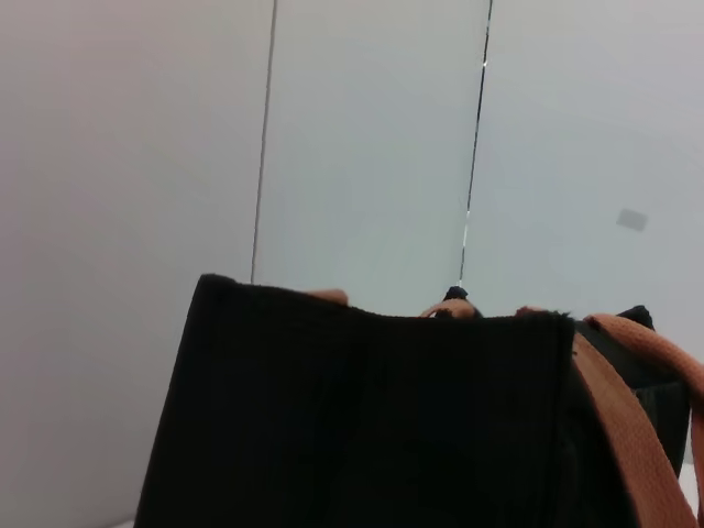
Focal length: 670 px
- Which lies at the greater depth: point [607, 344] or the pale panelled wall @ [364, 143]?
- The pale panelled wall @ [364, 143]
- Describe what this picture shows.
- A large black object with orange-brown straps or bands fills the lower part of the view, in front of a pale surface divided by thin vertical seams.
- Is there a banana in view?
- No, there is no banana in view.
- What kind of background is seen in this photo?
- A plain, pale surface with thin seams
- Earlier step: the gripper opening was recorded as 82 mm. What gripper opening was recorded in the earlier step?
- The recorded gripper opening was 82 mm.
